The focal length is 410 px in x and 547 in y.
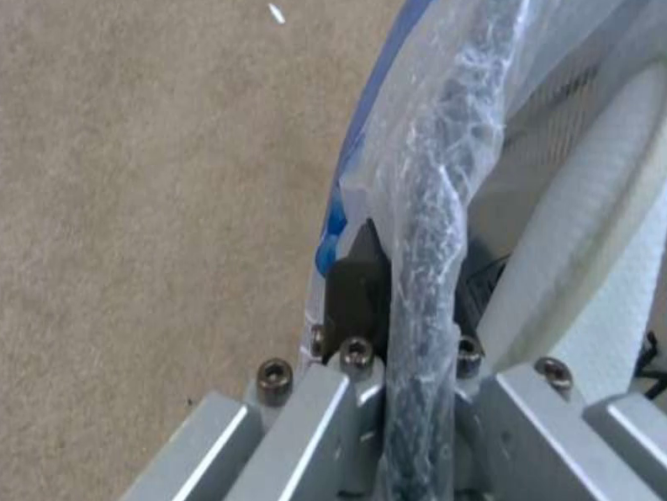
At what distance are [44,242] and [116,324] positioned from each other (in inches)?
3.78

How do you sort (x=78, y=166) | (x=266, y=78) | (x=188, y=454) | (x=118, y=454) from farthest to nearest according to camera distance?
(x=266, y=78)
(x=78, y=166)
(x=118, y=454)
(x=188, y=454)

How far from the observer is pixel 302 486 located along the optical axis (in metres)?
0.073

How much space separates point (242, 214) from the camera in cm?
43.6

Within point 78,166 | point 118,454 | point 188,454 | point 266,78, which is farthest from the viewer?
point 266,78

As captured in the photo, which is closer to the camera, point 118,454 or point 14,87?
point 118,454

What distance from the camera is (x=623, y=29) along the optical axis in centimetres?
15.7

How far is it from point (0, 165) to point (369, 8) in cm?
44.9

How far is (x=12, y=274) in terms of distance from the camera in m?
0.391

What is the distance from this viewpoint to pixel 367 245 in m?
0.130

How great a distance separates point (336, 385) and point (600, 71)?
161mm

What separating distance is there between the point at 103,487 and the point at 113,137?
260 mm

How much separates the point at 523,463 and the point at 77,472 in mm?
393

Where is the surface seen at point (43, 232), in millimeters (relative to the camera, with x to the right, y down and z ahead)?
(-284, -13, 405)

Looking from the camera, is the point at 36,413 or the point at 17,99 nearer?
the point at 36,413

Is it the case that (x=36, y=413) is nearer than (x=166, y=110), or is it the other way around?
(x=36, y=413)

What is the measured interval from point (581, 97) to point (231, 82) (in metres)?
0.390

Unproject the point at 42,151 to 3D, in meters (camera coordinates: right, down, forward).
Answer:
(-0.300, -0.076, 0.426)

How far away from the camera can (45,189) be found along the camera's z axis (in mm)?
416

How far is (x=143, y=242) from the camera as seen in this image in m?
0.414

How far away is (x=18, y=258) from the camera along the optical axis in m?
0.396

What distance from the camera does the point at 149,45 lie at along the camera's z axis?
0.474m

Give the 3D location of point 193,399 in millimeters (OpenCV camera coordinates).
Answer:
(-131, 104, 382)
